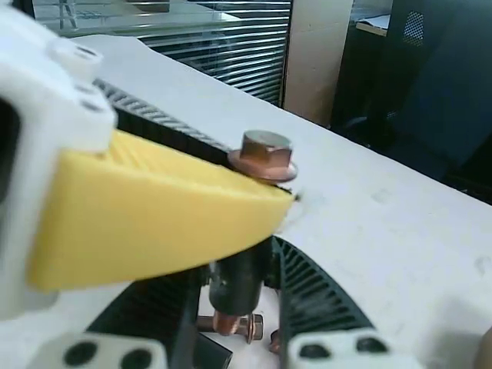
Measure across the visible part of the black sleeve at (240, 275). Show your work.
Actual size ≈ 1.9 cm
Edges: (211, 274), (264, 277)
Size in pixels = √((264 − 211)² + (277 − 274)²) = 53 px
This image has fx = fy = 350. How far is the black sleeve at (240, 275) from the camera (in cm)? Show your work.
Depth = focal length × actual size ÷ size in pixels = 350 × 1.9 ÷ 53 = 12.5 cm
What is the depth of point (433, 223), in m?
0.36
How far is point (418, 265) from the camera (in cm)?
31.1
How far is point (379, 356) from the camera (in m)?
0.07
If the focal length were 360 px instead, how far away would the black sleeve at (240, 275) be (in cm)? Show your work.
Depth = focal length × actual size ÷ size in pixels = 360 × 1.9 ÷ 53 = 12.9 cm
